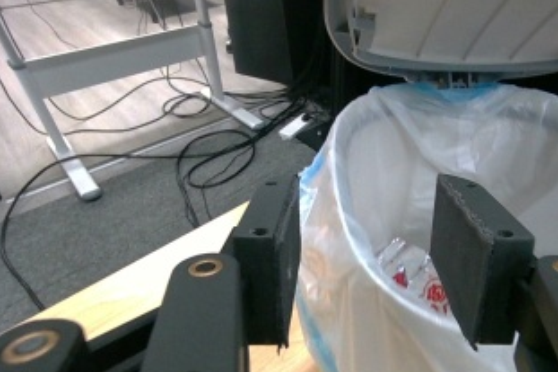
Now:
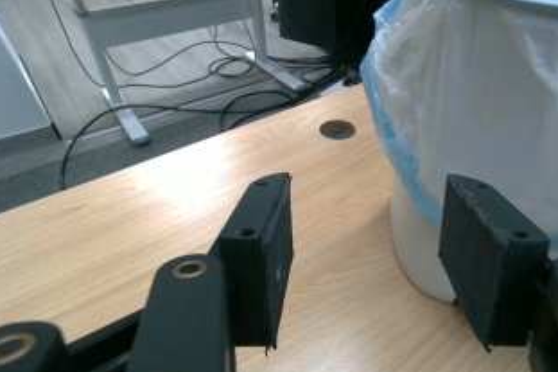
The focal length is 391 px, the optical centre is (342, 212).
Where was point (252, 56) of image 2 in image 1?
[207, 93]
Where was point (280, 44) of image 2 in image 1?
[237, 77]
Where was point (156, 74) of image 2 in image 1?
[106, 117]
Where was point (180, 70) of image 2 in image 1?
[132, 112]
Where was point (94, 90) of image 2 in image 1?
[37, 139]
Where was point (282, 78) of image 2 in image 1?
[240, 115]
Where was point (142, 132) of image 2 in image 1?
[92, 185]
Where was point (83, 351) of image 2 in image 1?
on the gripper
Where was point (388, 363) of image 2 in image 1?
out of view
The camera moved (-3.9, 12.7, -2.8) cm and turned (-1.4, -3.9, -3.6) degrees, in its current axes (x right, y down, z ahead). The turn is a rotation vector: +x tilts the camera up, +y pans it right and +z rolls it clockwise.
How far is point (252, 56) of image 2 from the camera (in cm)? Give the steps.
Match in image 1: (207, 93)
Lens distortion: small
With the camera's turn undone = (207, 93) rotated by (1.4, 3.9, 3.6) degrees = (243, 78)
Parallax in y = 78 - 56 = 22 px
Pixels from centre = 78 - 212 = -134 px
Depth = (focal length * move down - pixels from centre * move ahead) / parallax = (391 * 12.7 - (-134) * (-2.8)) / 22 = (4965.7 - 375.2) / 22 = 4590.5 / 22 = 208.7 cm
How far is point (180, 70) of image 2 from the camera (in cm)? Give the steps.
Match in image 1: (132, 112)
Lens distortion: small
With the camera's turn undone = (132, 112) rotated by (1.4, 3.9, 3.6) degrees = (171, 93)
Parallax in y = 93 - 70 = 23 px
Pixels from centre = 93 - 212 = -119 px
Depth = (focal length * move down - pixels from centre * move ahead) / parallax = (391 * 12.7 - (-119) * (-2.8)) / 23 = (4965.7 - 333.2) / 23 = 4632.5 / 23 = 201.4 cm
